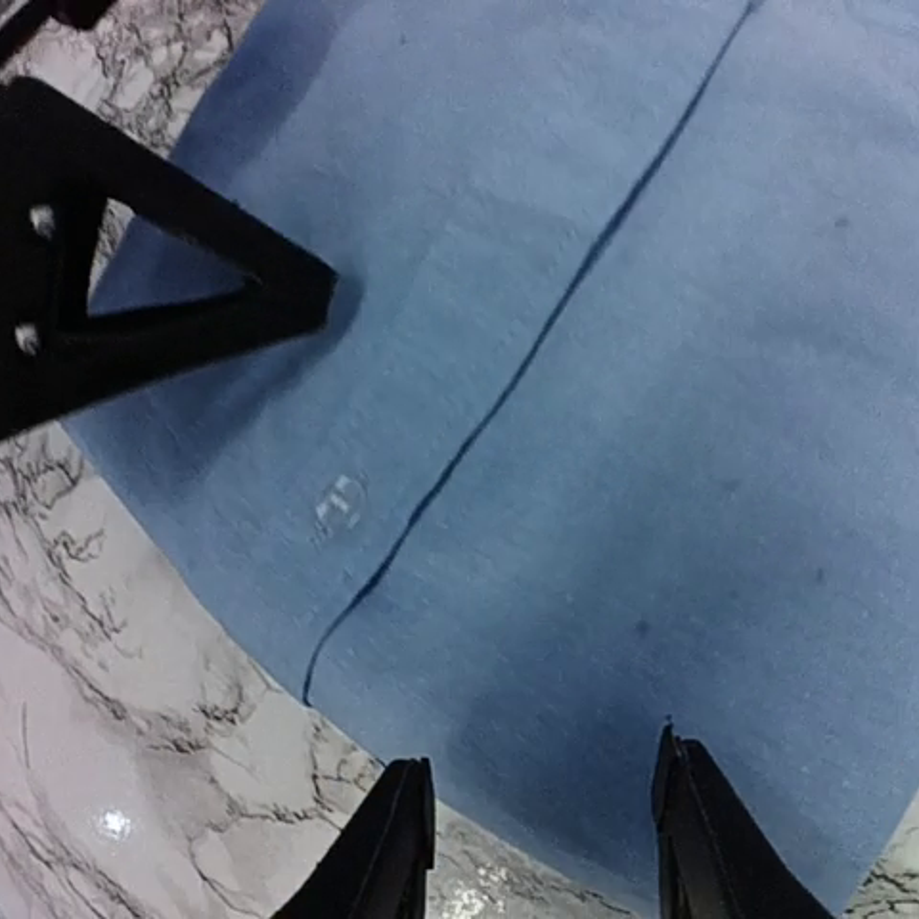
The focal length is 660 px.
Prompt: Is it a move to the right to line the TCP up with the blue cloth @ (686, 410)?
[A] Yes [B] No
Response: [A]

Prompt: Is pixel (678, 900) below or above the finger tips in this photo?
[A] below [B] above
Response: [A]

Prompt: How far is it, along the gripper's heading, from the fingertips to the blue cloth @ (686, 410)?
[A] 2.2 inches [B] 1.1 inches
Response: [A]

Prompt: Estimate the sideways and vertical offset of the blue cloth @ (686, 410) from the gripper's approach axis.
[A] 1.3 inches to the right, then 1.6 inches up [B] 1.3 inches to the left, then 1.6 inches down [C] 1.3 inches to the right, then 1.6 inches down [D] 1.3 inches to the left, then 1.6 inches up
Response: [A]

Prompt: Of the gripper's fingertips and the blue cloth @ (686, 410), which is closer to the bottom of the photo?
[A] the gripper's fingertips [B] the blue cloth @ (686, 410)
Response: [A]

